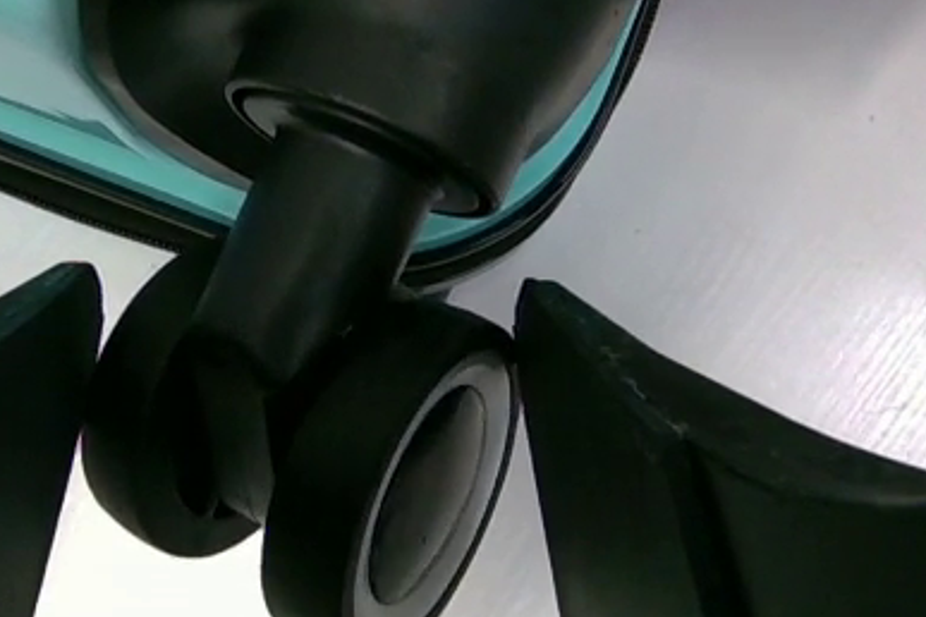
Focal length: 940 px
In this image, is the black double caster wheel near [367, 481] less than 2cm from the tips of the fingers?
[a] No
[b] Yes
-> [a]
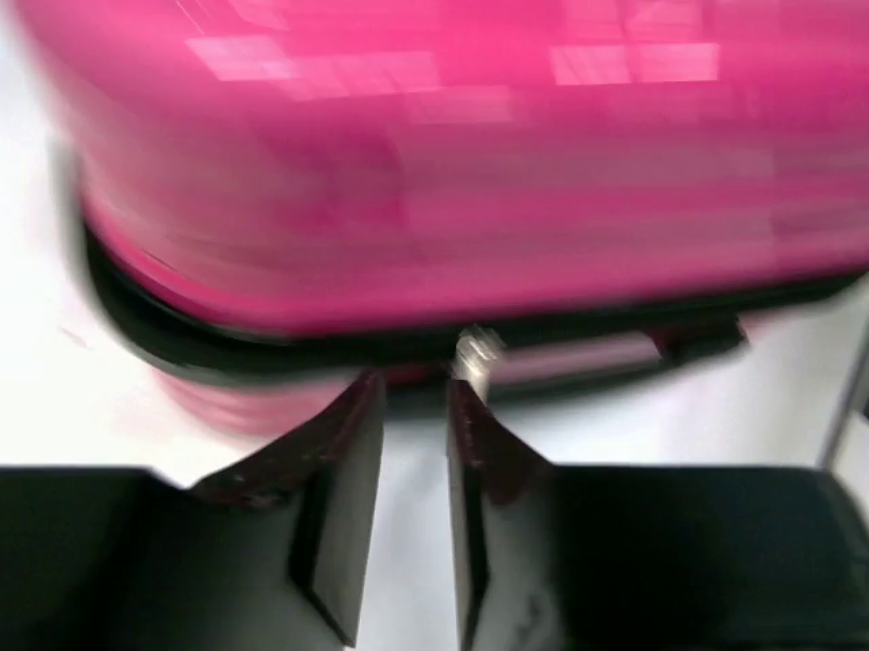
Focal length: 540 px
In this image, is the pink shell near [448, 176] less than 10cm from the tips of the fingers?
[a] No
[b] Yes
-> [b]
